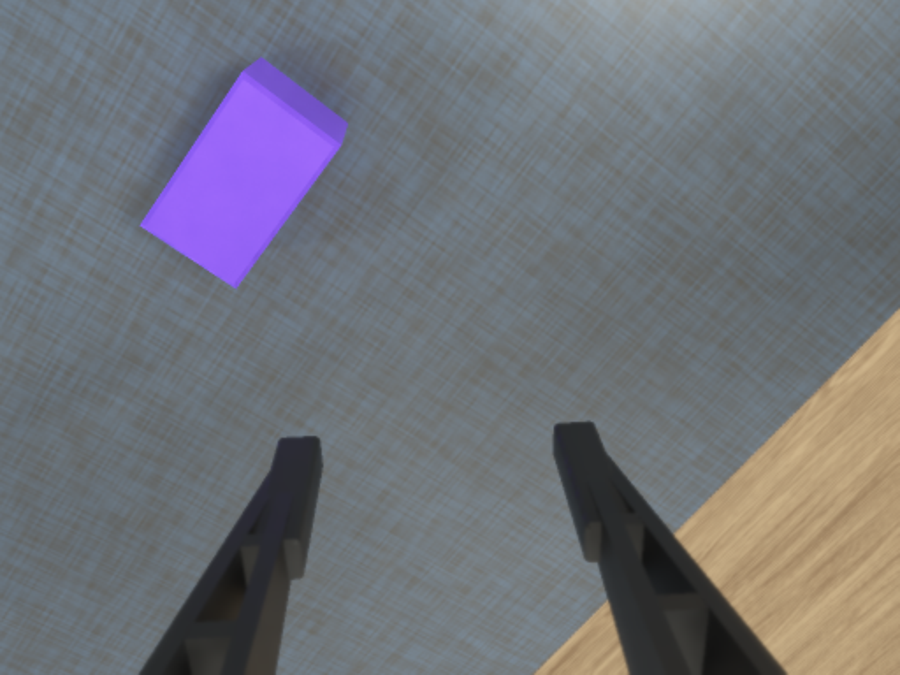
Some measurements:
Give the sideways, vertical and forward/back distances from the fingertips to the block.
Answer:
left: 47 mm, up: 27 mm, forward: 95 mm
What horizontal-and-vertical displacement aligns the gripper with pixel column 575, row 79?
Answer:
right: 45 mm, up: 47 mm
How far are the gripper fingertips from pixel column 454, row 278?
Answer:
approx. 131 mm
For alignment with pixel column 783, row 361, would you move the gripper left or right?
Answer:
right
how far in front of the tool tip is pixel column 783, row 361, along the approach
Answer:
approx. 131 mm
